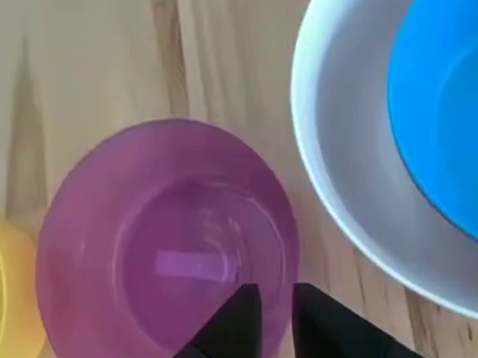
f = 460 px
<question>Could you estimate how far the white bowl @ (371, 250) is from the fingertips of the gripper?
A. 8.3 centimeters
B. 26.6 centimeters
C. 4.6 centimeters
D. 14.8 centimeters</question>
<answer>C</answer>
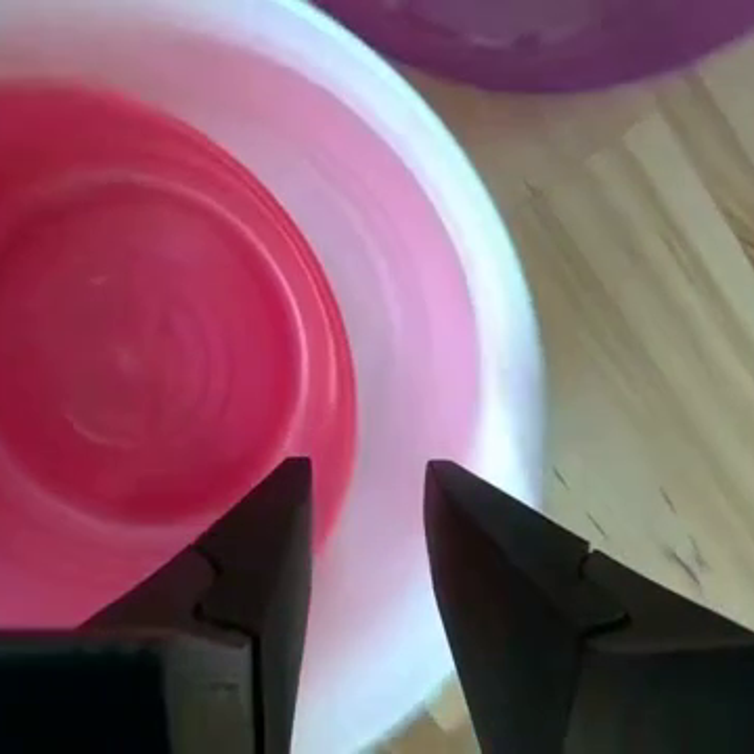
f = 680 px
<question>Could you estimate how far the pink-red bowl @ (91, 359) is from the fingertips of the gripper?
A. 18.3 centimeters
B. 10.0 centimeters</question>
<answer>B</answer>
